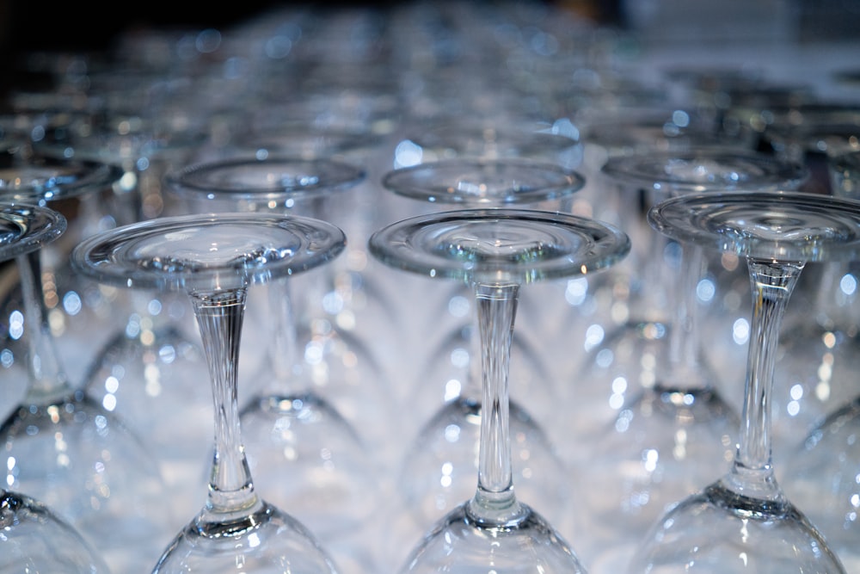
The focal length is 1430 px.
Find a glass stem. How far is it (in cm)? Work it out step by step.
Location: (495, 407)
Endpoints: (495, 285), (495, 524)
Span in the image = 524 - 285 = 239 px
Actual span ≈ 6.5 cm
Depth = focal length · actual span / span in the image = 1430 · 6.5 / 239 = 38.9 cm
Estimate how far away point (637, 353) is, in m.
0.517
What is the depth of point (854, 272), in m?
0.538
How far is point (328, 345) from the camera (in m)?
0.529
